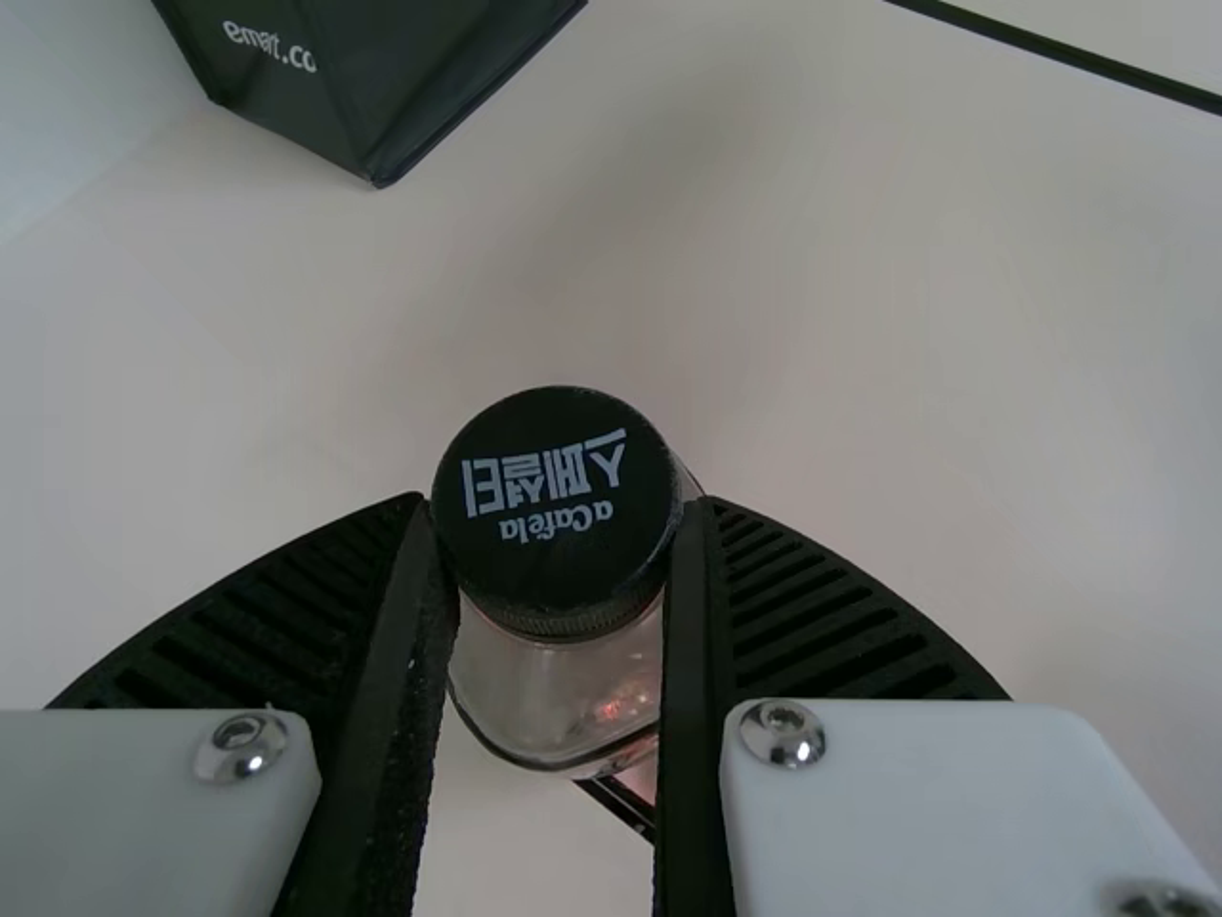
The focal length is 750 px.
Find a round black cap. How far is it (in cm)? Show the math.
Pixel: (558, 505)
Endpoints: (524, 635), (584, 388)
Span in pixels = √((584 - 524)² + (635 - 388)²) = 254 px
True span ≈ 4.2 cm
Depth = focal length × true span / span in pixels = 750 × 4.2 / 254 = 12.4 cm
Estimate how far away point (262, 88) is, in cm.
37.7
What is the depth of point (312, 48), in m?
0.33
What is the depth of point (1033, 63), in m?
0.41
